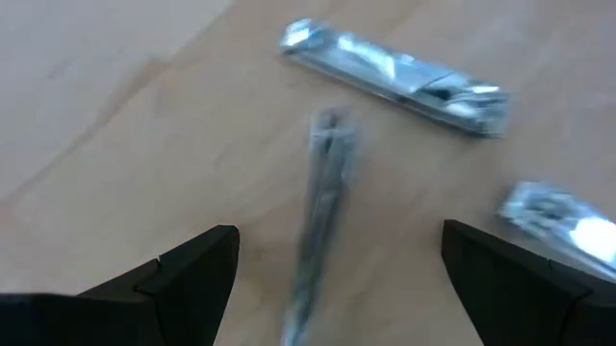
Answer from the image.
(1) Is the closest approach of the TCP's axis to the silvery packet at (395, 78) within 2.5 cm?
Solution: no
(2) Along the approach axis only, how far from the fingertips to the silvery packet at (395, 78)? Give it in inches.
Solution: 0.5
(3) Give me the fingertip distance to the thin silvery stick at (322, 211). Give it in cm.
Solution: 0.9
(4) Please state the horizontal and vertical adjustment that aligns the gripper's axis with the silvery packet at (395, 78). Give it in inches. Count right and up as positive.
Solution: [0.7, 2.0]
